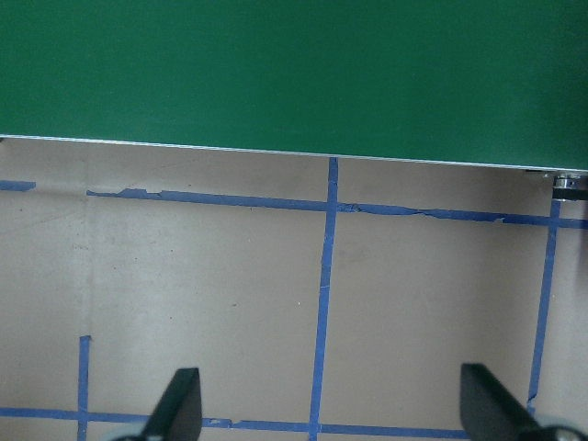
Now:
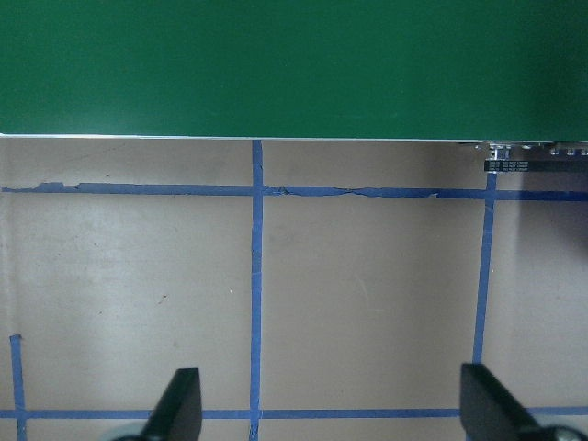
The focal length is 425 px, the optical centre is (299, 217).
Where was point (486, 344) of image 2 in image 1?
[544, 368]
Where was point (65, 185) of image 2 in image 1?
[148, 192]
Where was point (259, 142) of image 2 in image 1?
[335, 160]
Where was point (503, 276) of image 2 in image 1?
[563, 301]
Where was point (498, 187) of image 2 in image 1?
[561, 215]
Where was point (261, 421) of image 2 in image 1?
[319, 435]
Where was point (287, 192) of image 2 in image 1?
[359, 209]
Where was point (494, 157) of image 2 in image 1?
[564, 186]
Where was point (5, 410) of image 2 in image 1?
[67, 411]
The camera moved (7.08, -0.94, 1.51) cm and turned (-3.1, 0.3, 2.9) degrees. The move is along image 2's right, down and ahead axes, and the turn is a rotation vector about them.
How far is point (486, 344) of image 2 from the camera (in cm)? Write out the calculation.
Match in image 1: (544, 368)
Lens distortion: small
With the camera's turn undone = (544, 368) rotated by (3.1, -0.3, -2.9) degrees = (544, 330)
Disparity in x = 544 - 486 = 58 px
Pixels from centre = 544 - 299 = 245 px
Depth = (focal length × move right - pixels from centre × move ahead) / disparity = (425 × 7.08 - 245 × 1.51) / 58 = (3009 - 369.95) / 58 = 2639.05 / 58 = 45.5 cm
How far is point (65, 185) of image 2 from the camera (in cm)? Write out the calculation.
Match in image 1: (148, 192)
Lens distortion: small
With the camera's turn undone = (148, 192) rotated by (3.1, -0.3, -2.9) degrees = (143, 177)
Disparity in x = 143 - 65 = 78 px
Pixels from centre = 143 - 299 = -156 px
Depth = (focal length × move right - pixels from centre × move ahead) / disparity = (425 × 7.08 - (-156) × 1.51) / 78 = (3009 - (-235.56)) / 78 = 3244.56 / 78 = 41.6 cm
